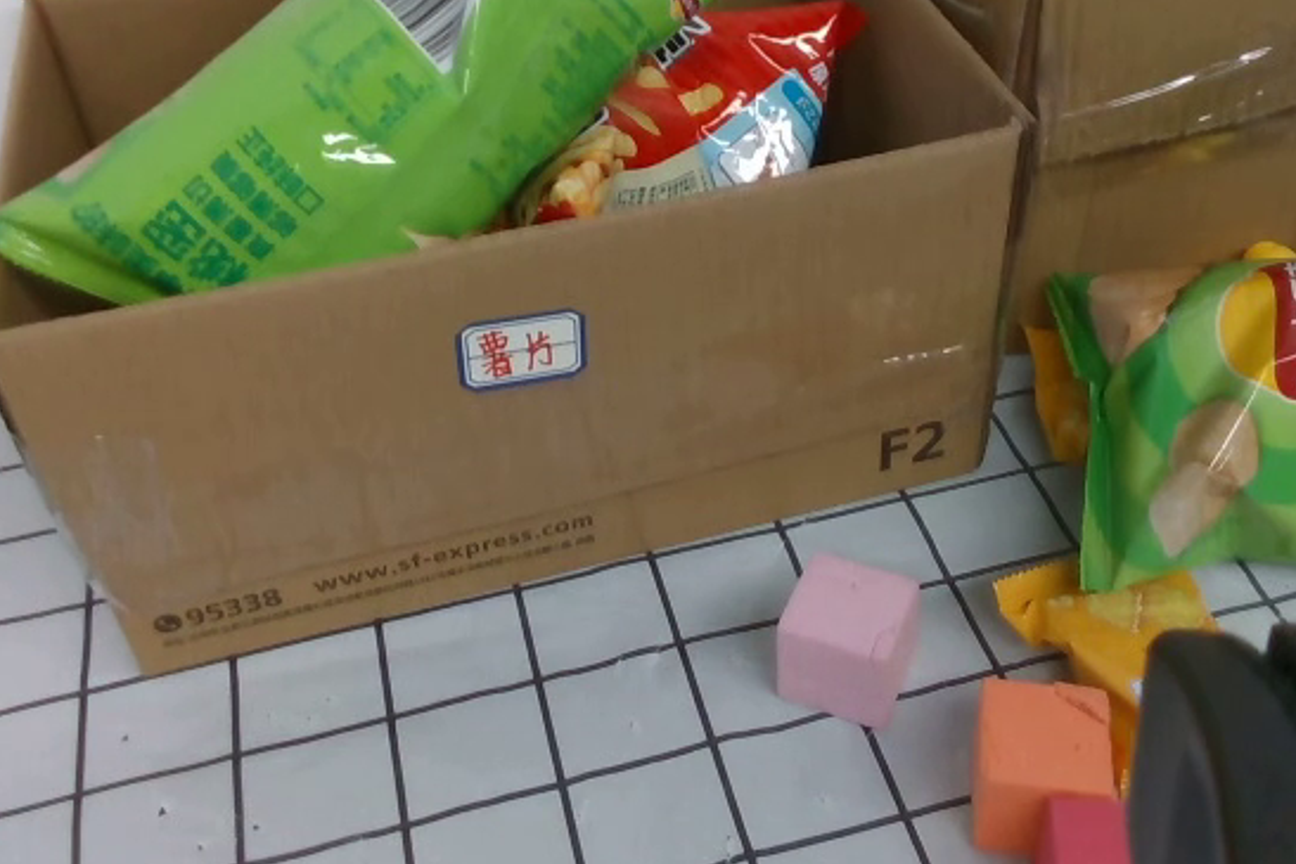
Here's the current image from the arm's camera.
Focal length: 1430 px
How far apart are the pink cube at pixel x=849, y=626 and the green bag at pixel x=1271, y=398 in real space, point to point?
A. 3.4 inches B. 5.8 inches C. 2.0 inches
B
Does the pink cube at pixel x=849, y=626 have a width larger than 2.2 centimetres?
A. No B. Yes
B
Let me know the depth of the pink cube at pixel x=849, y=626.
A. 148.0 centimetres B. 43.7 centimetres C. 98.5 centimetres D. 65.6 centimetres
B
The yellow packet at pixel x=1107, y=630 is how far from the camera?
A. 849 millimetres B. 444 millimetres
B
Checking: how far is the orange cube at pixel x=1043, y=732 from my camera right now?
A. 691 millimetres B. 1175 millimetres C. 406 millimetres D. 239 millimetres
C
